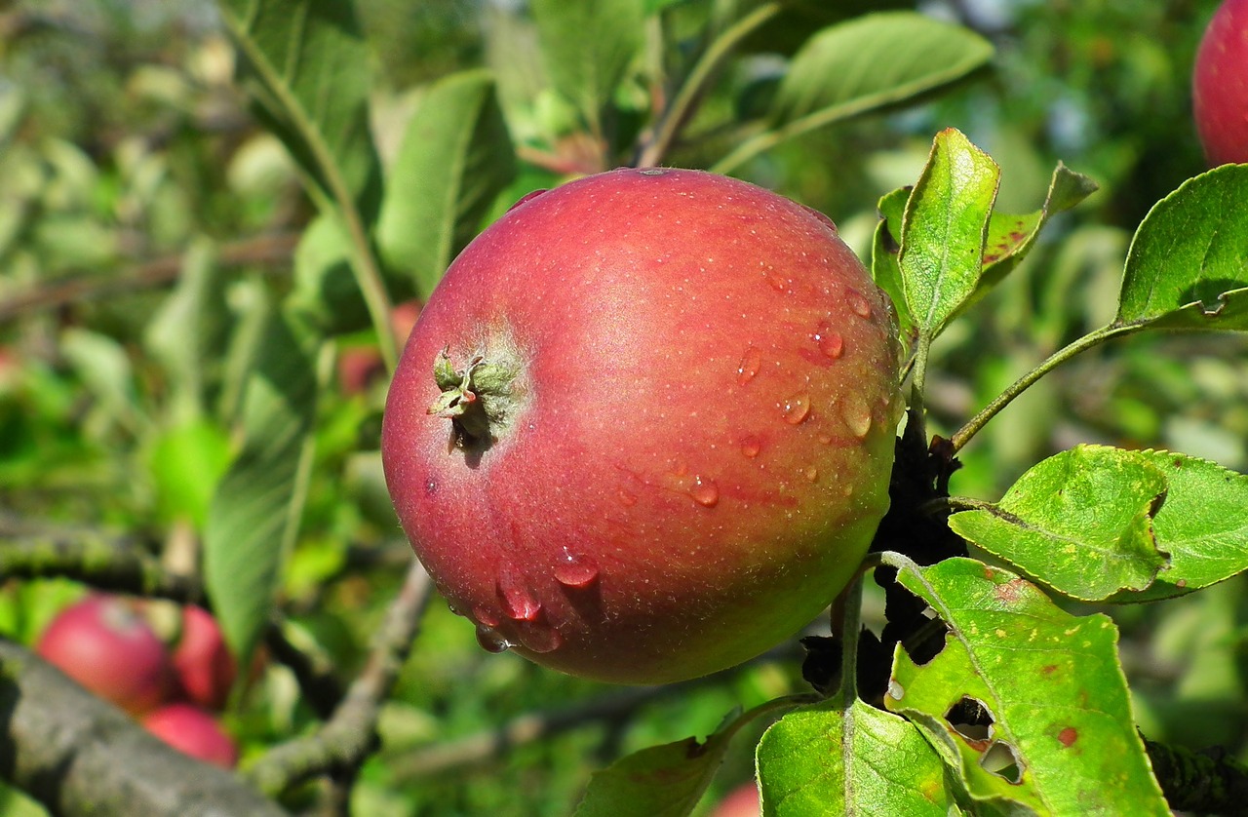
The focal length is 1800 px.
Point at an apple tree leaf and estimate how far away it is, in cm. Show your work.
Location: (263, 483)
Edges: (241, 662), (293, 321)
Span in the image = √((293 − 241)² + (662 − 321)²) = 345 px
True span ≈ 7.5 cm
Distance from the camera = focal length × true span ÷ span in the image = 1800 × 7.5 ÷ 345 = 39.1 cm
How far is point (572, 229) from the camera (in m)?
0.255
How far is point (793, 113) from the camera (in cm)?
40.3
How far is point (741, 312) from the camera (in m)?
0.247
